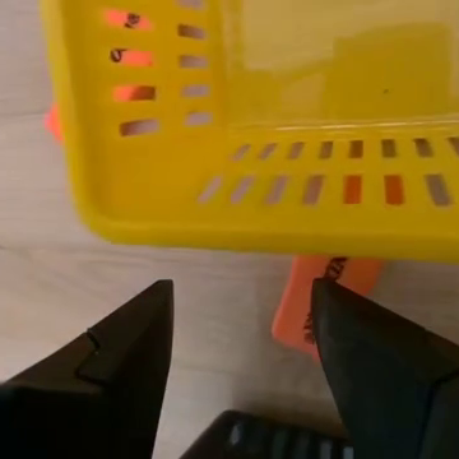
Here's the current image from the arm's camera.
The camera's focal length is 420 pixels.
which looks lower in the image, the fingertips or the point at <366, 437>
the point at <366, 437>
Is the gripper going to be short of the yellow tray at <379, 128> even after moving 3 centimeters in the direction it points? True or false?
false
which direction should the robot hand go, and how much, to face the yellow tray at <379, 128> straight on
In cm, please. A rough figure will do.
3 centimeters to the right, 4 centimeters up
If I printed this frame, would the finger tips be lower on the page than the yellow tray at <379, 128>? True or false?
true
